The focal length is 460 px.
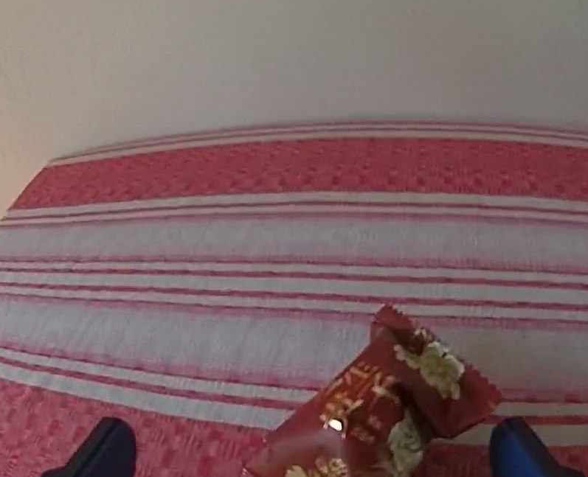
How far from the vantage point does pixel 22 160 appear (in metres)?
0.348

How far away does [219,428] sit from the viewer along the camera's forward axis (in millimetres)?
136

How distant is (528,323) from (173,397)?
128 millimetres

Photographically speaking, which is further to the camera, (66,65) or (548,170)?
(66,65)

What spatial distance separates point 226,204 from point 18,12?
0.238 meters

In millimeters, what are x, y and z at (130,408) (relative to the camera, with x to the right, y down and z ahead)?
(-59, 59, 147)

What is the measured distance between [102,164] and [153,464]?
0.229 m

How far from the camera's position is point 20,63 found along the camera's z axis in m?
0.293

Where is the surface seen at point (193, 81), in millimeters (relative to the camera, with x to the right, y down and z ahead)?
(-66, -105, 283)

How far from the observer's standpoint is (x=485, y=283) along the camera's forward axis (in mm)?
160

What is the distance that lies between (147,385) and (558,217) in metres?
0.187

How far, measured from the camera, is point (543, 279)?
156mm

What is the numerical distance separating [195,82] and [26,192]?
15.2 cm

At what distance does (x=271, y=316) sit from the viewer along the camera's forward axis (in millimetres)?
167

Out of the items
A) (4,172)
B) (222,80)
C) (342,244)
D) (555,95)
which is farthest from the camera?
(4,172)

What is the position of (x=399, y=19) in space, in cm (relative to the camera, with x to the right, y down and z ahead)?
(5.8, -12.7, 23.3)

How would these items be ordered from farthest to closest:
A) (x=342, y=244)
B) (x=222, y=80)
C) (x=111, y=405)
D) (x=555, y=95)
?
1. (x=222, y=80)
2. (x=555, y=95)
3. (x=342, y=244)
4. (x=111, y=405)

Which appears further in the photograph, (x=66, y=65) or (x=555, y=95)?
(x=66, y=65)

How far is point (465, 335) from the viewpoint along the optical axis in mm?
146

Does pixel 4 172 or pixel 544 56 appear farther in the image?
pixel 4 172

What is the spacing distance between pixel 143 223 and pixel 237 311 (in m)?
0.090

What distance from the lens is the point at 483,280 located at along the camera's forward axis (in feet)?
0.530

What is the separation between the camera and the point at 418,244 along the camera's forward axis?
0.182 metres
